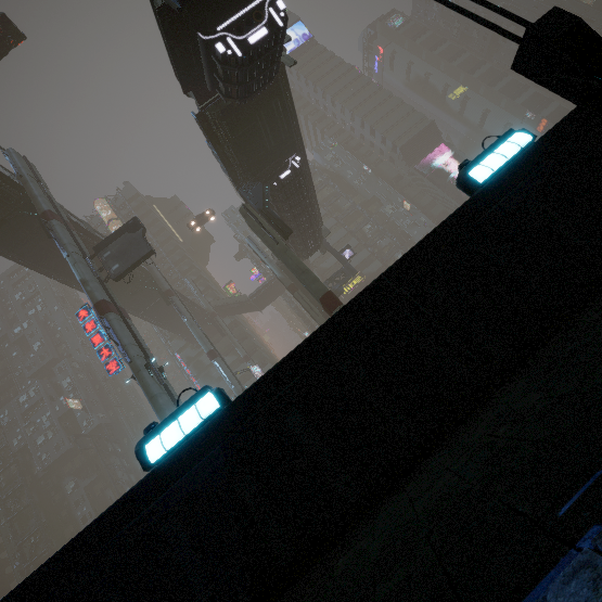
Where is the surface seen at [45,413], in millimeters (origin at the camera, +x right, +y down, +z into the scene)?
(-45223, 19970, 63971)

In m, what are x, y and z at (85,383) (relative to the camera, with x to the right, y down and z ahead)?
(-39.64, 15.17, 66.12)

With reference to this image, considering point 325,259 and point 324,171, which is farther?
point 324,171

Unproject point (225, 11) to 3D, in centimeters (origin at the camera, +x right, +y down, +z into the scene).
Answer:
(-292, -1126, 1347)

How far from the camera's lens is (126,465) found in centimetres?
6118

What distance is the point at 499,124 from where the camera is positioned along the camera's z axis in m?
76.1

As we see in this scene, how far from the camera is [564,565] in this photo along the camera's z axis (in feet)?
3.42

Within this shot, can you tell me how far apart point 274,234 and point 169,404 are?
36.4 feet

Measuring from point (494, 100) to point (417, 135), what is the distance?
28696 mm

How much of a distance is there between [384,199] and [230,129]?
51677 mm

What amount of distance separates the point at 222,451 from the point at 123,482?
66.5 meters

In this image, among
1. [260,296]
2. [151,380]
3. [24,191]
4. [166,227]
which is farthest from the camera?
[166,227]

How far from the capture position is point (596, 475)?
1276 mm

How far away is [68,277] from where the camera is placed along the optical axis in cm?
3488

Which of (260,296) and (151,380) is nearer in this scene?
(151,380)

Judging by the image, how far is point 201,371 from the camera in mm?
61736

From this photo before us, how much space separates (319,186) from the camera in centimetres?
6826

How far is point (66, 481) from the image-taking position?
2455 inches

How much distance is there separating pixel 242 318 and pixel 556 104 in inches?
3195

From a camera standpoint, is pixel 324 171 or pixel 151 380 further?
pixel 324 171

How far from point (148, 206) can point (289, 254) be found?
66.6 m

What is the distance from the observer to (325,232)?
35.4 m

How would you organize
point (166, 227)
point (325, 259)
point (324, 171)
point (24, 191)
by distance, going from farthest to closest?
point (166, 227)
point (324, 171)
point (325, 259)
point (24, 191)
